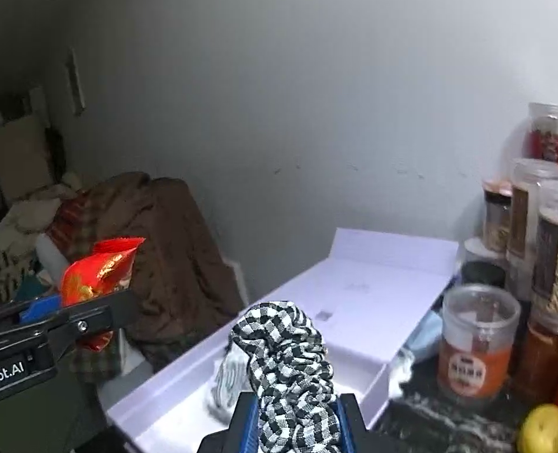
### As seen in the photo, which lies farther from the camera: the table @ [452, 446] or the checked scrunchie @ [290, 376]?
table

### Estimate the distance between the camera and the point at [318, 51]. Use mm. Digits only.
614

### From the table @ [452, 446], how far is the point at [245, 441] (mm)? Digits only.
303

### What's the as-the-crow-flies distance from the checked scrunchie @ [290, 376] to the point at [519, 87] (mm)? Digits only.
488

### Estimate the distance that separates the point at [459, 424] and the point at [95, 63]. Use mm. Digits only.
1866

